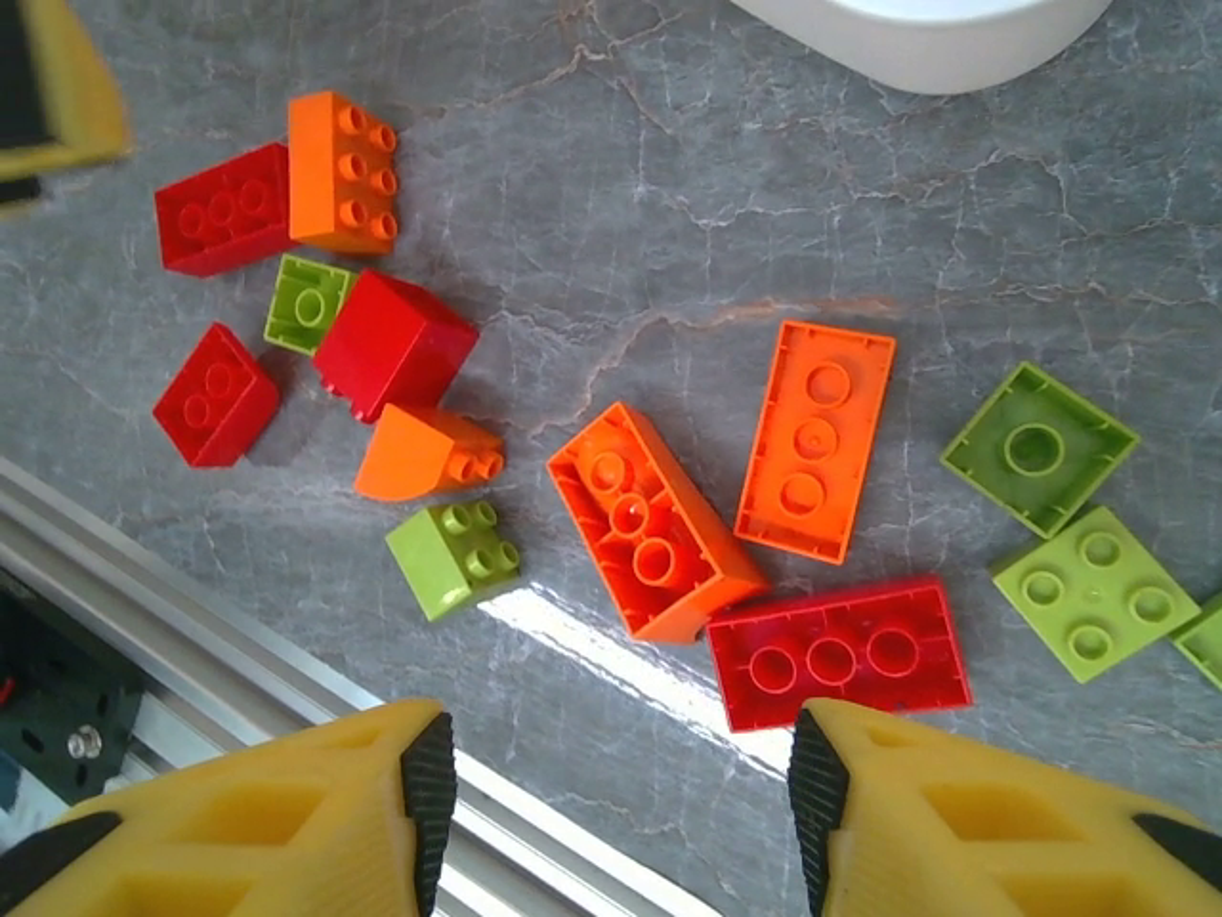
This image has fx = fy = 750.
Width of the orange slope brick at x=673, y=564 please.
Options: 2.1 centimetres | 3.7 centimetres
3.7 centimetres
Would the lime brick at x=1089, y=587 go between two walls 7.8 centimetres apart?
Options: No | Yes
Yes
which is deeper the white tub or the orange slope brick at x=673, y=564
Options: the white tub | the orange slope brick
the orange slope brick
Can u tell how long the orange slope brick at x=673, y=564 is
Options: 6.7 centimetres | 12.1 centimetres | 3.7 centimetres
6.7 centimetres
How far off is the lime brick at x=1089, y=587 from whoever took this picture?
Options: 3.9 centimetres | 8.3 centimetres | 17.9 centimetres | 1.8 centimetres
17.9 centimetres
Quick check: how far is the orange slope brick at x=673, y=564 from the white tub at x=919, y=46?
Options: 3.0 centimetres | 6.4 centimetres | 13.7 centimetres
13.7 centimetres
